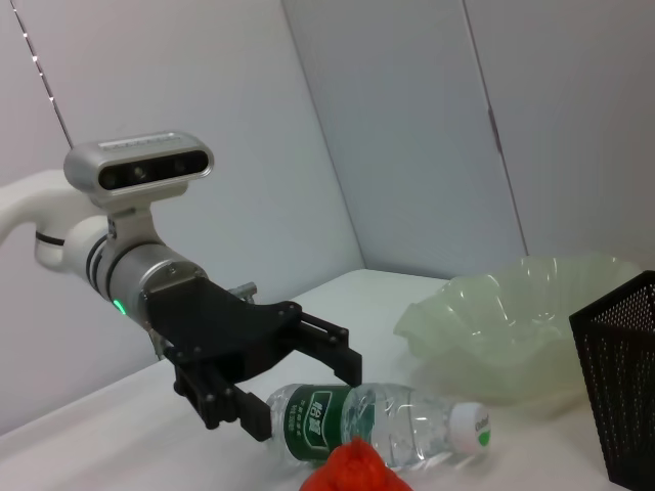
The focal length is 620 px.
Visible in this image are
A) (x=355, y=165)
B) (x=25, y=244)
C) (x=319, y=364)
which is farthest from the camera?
(x=355, y=165)

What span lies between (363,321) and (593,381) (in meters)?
0.442

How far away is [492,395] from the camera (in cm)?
51.2

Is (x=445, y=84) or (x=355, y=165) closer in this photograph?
(x=445, y=84)

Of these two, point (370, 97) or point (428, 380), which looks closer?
point (428, 380)

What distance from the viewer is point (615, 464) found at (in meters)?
0.369

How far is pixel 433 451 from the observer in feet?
1.417

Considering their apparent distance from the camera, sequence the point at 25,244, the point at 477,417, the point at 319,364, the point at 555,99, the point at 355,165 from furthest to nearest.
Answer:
the point at 355,165, the point at 25,244, the point at 319,364, the point at 555,99, the point at 477,417

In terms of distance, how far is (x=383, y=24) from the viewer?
0.761 meters

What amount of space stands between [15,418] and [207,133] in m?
0.472

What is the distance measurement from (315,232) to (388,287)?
0.191 meters

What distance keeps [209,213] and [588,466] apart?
672mm

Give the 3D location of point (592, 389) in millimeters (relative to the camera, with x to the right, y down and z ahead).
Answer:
(148, 82, 360)

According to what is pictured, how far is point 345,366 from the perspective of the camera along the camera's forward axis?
0.373 meters

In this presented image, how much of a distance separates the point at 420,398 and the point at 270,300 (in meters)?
0.569

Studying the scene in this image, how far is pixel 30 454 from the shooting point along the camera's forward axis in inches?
27.76

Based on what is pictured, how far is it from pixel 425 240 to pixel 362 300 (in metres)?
0.121

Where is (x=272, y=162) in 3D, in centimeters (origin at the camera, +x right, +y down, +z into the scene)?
(-9.7, -13.4, 98.1)

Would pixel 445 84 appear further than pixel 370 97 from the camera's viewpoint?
No

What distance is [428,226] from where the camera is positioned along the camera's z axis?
0.847 metres

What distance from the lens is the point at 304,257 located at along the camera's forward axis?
3.336ft

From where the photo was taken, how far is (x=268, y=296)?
0.992 metres

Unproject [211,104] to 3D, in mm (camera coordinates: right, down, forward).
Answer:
(-183, -212, 929)
